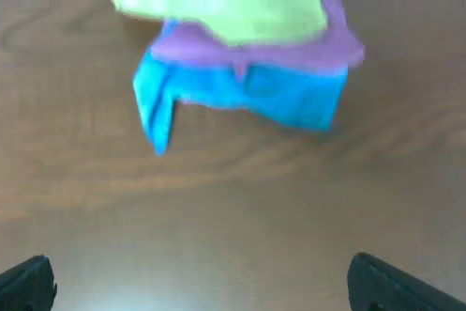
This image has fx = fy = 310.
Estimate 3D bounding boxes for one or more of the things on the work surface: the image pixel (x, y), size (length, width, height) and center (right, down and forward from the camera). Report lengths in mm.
- blue cloth: [291, 98]; [234, 103, 42]; [4, -54, 345] mm

